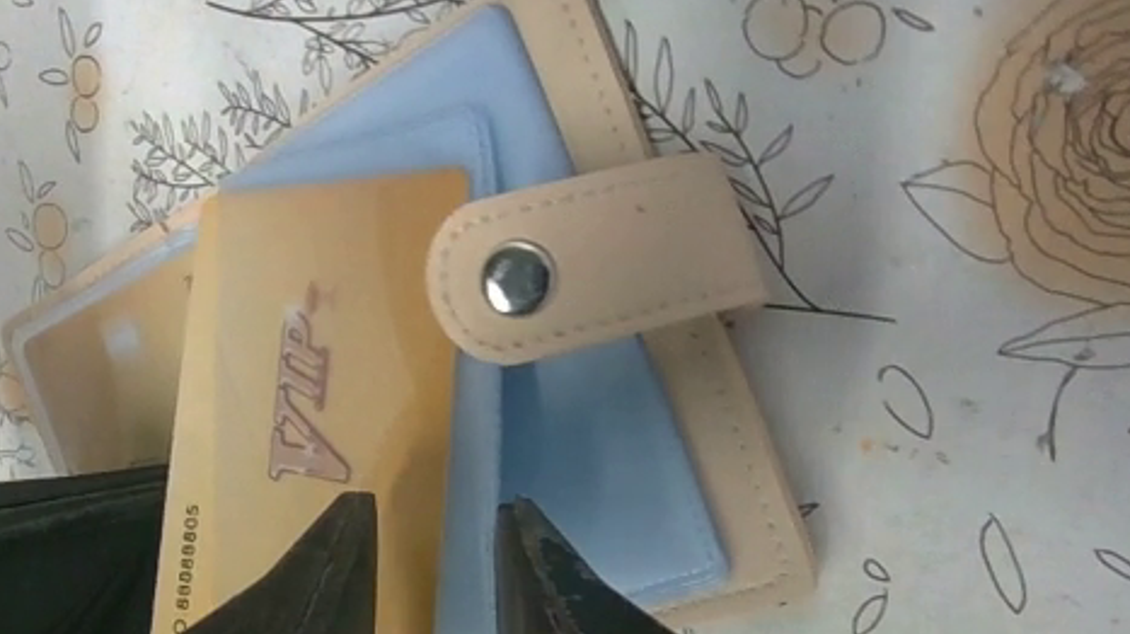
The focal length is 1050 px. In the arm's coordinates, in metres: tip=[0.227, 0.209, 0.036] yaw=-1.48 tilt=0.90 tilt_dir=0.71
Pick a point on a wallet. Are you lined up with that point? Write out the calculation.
Wallet: at (606, 412)
Going straight down, the gripper lands at: (480, 499)
Error right in the image ≈ 0.014 m
Error up in the image ≈ 0.013 m
Image right, in the arm's axes = (cos(yaw), sin(yaw)) = (cos(-1.48), sin(-1.48)) = (0.091, -0.996)
Image up, in the arm's axes = (-sin(yaw), cos(yaw)) = (0.996, 0.091)
Move = error right × image right + error up × image up = 0.014 × (0.091, -0.996) + 0.013 × (0.996, 0.091) = (0.014, -0.013) m
New position = tip + move = (0.227, 0.209) + (0.014, -0.013) = (0.241, 0.196) m
Length of the move = √(0.014² + (-0.013)²) = 0.019 m
Lined up (within 0.02 m)? 0.019 < 0.02, so yes
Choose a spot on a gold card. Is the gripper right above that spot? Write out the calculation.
Gold card: at (313, 412)
Going straight down, the gripper lands at: (480, 499)
Error right in the image ≈ -0.031 m
Error up in the image ≈ 0.011 m
Image right, in the arm's axes = (cos(yaw), sin(yaw)) = (cos(-1.48), sin(-1.48)) = (0.091, -0.996)
Image up, in the arm's axes = (-sin(yaw), cos(yaw)) = (0.996, 0.091)
Move = error right × image right + error up × image up = -0.031 × (0.091, -0.996) + 0.011 × (0.996, 0.091) = (0.008, 0.032) m
New position = tip + move = (0.227, 0.209) + (0.008, 0.032) = (0.235, 0.241) m
Length of the move = √(0.008² + 0.032²) = 0.033 m
Lined up (within 0.02 m)? 0.033 ≥ 0.02, so no
